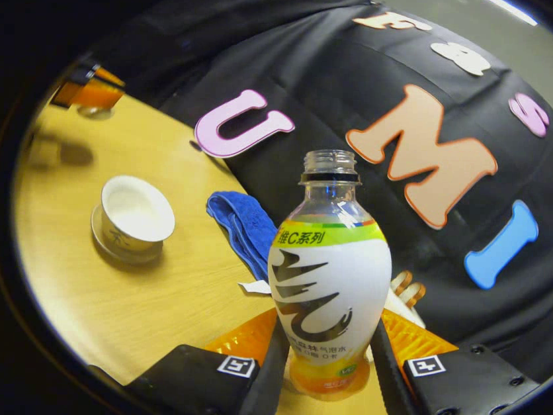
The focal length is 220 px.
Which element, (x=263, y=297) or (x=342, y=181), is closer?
(x=342, y=181)

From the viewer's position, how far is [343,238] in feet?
0.26

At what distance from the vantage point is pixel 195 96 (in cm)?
77.3

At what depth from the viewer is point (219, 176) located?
690 millimetres

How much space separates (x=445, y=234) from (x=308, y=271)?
0.59 m

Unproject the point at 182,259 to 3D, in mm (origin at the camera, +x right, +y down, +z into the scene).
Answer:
(-145, 83, 291)

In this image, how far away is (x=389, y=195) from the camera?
525 millimetres

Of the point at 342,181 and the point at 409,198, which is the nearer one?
the point at 342,181

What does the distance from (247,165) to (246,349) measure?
73.2cm

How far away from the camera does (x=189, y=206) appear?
1.389 ft

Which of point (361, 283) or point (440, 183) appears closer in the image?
point (361, 283)

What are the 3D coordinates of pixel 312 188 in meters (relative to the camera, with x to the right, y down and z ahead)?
(0.017, -0.010, 0.099)

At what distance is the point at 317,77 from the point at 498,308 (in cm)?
115.7

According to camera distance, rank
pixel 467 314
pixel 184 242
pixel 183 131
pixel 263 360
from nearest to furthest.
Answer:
1. pixel 263 360
2. pixel 184 242
3. pixel 467 314
4. pixel 183 131

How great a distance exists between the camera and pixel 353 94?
58.0cm

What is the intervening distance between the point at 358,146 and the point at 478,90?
57.2cm

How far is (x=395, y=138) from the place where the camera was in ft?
1.62

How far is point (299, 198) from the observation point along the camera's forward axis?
66.8cm

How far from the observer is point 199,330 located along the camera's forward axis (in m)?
0.20

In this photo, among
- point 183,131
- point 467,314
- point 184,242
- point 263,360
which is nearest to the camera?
point 263,360

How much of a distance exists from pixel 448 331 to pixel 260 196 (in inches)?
32.83

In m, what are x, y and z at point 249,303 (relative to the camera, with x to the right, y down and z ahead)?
(-0.053, 0.171, 0.310)

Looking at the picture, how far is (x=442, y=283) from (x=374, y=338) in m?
0.58
